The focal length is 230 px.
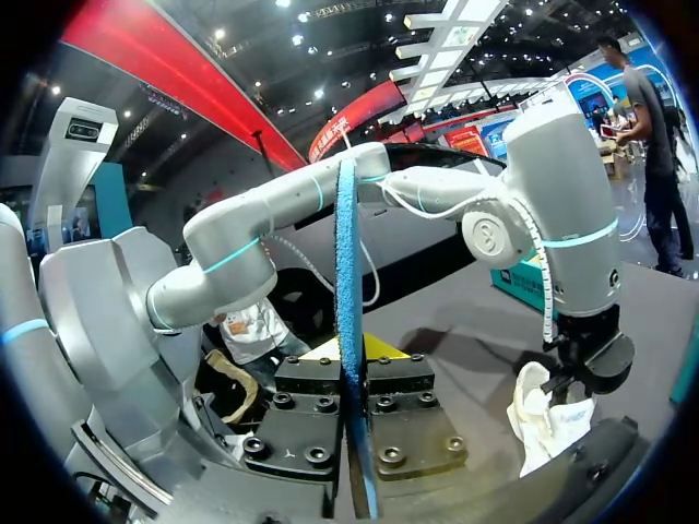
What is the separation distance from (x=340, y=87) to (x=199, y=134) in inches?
149.05

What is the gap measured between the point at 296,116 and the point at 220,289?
6237 mm

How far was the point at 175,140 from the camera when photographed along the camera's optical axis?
3933 millimetres

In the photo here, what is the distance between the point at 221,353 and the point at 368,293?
1.813m

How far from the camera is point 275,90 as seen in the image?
424.6 centimetres

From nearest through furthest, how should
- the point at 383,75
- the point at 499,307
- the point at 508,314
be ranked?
the point at 508,314 < the point at 499,307 < the point at 383,75

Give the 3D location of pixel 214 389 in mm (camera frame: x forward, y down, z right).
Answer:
(1462, 1183, -1201)

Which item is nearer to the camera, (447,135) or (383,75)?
(383,75)

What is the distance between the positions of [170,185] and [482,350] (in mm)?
7274

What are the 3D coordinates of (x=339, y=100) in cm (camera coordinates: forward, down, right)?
(529.3, -405.5, -41.5)

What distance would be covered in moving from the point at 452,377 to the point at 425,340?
20.2 cm

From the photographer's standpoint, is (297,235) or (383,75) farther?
(383,75)

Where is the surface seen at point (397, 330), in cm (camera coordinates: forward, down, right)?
(78.5, 28.1, 15.1)

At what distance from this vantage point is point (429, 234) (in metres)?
2.717

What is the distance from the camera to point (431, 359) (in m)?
0.552

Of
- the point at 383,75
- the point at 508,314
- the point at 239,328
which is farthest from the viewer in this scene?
the point at 383,75

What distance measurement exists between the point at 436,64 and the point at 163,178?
8.068 m

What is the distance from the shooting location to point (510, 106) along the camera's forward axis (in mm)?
5234

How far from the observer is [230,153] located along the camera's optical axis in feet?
16.420

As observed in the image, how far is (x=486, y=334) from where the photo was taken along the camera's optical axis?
20.82 inches

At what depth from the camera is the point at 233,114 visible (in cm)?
417.1

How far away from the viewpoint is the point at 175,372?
1.135 ft
